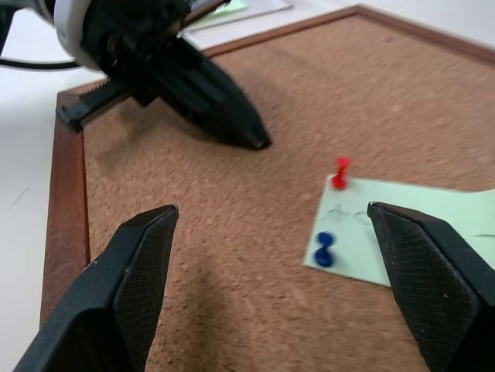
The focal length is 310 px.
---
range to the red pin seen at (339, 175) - 13.6 centimetres
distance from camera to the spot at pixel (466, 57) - 20.7 centimetres
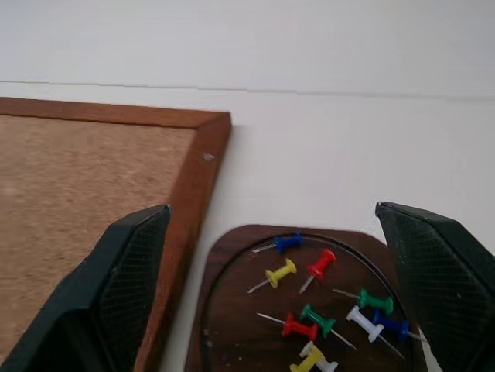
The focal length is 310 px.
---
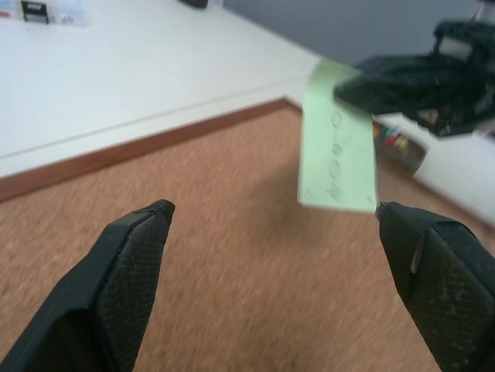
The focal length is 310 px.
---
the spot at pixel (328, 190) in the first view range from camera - 13.8 centimetres
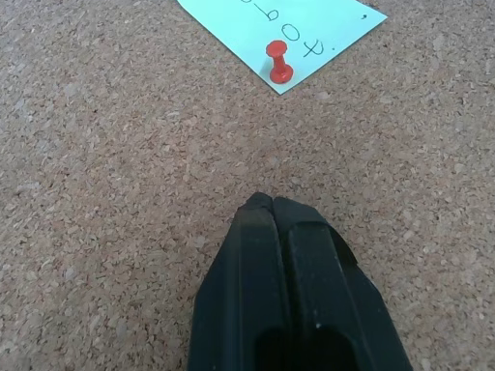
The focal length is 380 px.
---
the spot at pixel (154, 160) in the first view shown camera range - 16.8 centimetres
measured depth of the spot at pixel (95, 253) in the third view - 6.7 centimetres
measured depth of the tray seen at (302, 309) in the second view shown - 13.8 centimetres
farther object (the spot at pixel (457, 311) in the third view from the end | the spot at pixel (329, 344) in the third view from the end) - The spot at pixel (329, 344) in the third view from the end
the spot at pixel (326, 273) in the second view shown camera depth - 14.8 centimetres
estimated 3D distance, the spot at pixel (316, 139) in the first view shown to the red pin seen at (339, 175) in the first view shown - 3.5 centimetres
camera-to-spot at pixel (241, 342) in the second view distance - 12.8 centimetres
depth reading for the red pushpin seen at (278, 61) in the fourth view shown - 12.0 centimetres
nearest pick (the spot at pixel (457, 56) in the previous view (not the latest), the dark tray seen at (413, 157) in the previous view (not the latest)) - The spot at pixel (457, 56) in the previous view (not the latest)
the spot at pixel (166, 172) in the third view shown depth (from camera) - 22.2 centimetres
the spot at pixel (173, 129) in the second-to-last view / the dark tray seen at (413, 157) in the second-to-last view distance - 26.4 centimetres
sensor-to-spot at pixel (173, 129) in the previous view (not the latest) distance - 26.4 centimetres
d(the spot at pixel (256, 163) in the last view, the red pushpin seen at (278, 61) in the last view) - 3.4 centimetres
